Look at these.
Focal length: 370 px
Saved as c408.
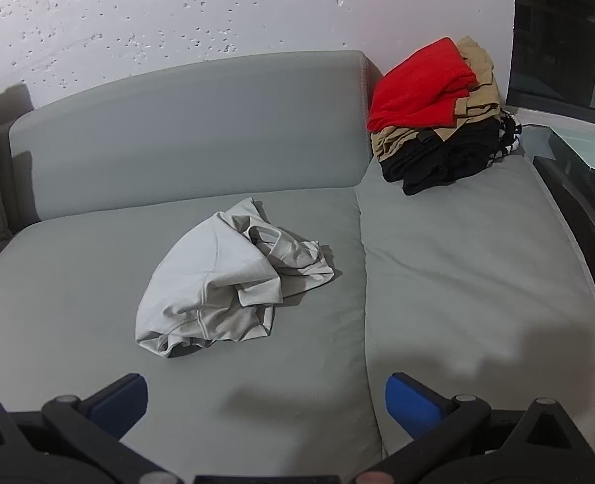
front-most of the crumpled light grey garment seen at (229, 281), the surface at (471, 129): The crumpled light grey garment seen at (229, 281)
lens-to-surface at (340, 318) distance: 0.466 meters
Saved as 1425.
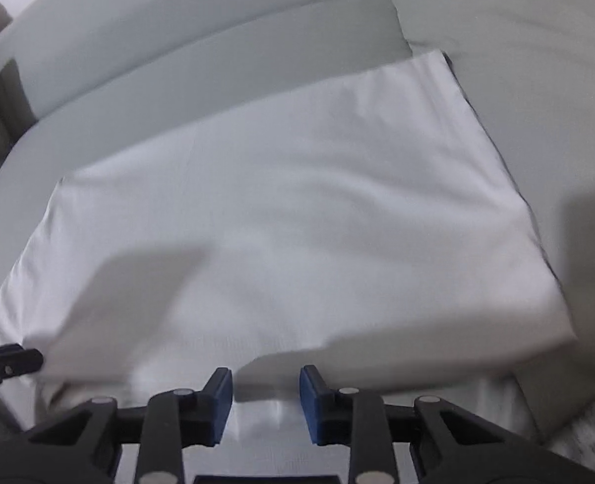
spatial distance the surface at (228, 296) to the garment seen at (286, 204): 0.071 meters
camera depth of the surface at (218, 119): 0.328 meters
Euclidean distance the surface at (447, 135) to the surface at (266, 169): 0.130 meters
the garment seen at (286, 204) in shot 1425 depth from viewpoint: 0.238 meters
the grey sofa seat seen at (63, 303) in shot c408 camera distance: 0.537 meters
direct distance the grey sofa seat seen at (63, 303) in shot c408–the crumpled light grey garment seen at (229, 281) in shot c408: 0.333 meters
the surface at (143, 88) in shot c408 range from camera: 0.707 meters
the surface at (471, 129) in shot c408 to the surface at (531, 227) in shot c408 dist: 0.179 meters
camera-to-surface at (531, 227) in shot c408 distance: 0.450 meters
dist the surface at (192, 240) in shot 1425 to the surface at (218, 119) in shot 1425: 0.139 meters
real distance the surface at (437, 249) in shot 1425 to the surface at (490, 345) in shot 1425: 0.058 meters
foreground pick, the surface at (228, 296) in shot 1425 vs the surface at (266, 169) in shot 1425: The surface at (228, 296) in shot 1425
